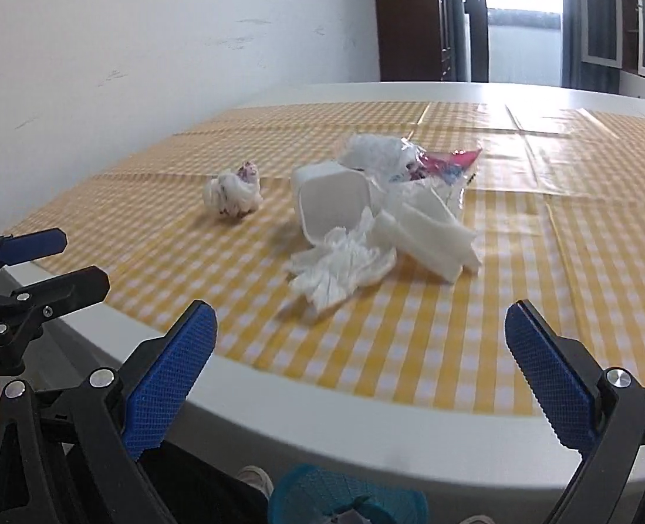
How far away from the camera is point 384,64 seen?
2.219 meters

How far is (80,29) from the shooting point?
526 mm

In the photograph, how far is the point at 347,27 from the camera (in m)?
1.670

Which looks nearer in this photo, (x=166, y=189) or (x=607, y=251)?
(x=607, y=251)

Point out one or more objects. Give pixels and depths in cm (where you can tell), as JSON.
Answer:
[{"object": "blue mesh bin", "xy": [349, 521]}, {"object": "tipped white tub", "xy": [331, 199], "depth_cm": 28.9}, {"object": "crumpled white wad", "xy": [233, 196], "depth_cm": 35.7}, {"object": "pink wrapper", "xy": [446, 163], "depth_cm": 26.0}]

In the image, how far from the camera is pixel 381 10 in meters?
1.986

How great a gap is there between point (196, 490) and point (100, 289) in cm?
43.9

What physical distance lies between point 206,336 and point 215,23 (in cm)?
110.0

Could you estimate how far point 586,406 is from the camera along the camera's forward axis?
61 millimetres

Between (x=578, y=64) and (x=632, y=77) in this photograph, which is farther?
(x=578, y=64)

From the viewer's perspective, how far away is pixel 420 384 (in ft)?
0.610

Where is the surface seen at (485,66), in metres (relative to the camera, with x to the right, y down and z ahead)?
(1.512, -1.808, 2.758)

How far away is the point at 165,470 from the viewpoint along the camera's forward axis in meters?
0.409

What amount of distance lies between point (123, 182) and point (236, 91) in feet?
2.148

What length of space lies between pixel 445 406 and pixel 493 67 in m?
3.701

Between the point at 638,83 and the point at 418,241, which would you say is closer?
the point at 418,241

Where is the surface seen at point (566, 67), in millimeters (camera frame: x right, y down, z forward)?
(2174, -1678, 2327)

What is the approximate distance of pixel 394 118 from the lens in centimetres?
66.0
